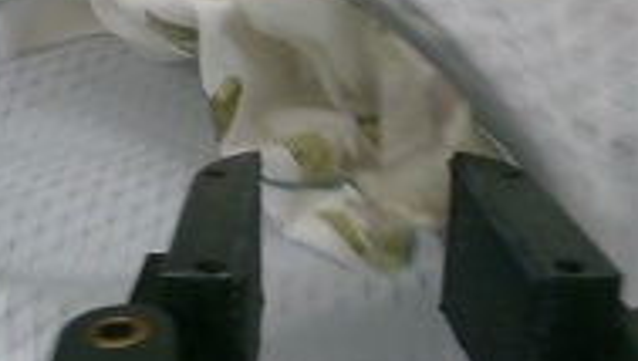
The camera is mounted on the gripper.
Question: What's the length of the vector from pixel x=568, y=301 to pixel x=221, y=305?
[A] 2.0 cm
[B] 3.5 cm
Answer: [B] 3.5 cm

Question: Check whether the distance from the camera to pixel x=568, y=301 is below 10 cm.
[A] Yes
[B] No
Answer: [A] Yes

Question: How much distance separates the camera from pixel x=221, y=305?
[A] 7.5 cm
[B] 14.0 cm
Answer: [A] 7.5 cm

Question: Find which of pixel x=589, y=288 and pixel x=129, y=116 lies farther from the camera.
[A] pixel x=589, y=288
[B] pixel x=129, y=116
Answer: [B] pixel x=129, y=116

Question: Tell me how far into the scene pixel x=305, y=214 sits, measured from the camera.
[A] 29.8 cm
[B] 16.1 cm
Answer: [B] 16.1 cm

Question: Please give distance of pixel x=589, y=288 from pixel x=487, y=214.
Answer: 1.5 cm

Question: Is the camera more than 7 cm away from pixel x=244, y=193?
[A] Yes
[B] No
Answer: [A] Yes

